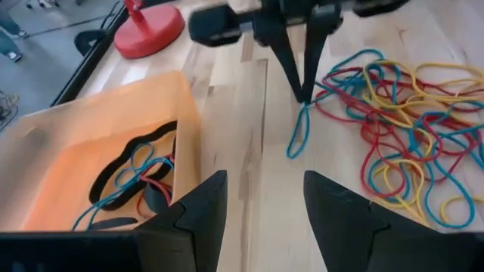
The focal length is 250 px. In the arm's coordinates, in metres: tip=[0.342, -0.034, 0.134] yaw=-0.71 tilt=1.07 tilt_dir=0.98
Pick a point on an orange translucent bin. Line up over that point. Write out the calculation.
Orange translucent bin: pixel (63, 142)
Where the gripper would land: (290, 258)
Error right in the image ≈ -0.312 m
Error up in the image ≈ 0.176 m
Image right, in the arm's axes = (cos(yaw), sin(yaw)) = (cos(-0.71), sin(-0.71)) = (0.758, -0.652)
Image up, in the arm's axes = (-sin(yaw), cos(yaw)) = (0.652, 0.758)
Move = error right × image right + error up × image up = -0.312 × (0.758, -0.652) + 0.176 × (0.652, 0.758) = (-0.122, 0.337) m
Target = tip + move = (0.342, -0.034) + (-0.122, 0.337) = (0.220, 0.303) m
Distance to move = √((-0.122)² + 0.337²) = 0.358 m
Already lined up (within 0.02 m)? 0.358 ≥ 0.02, so no
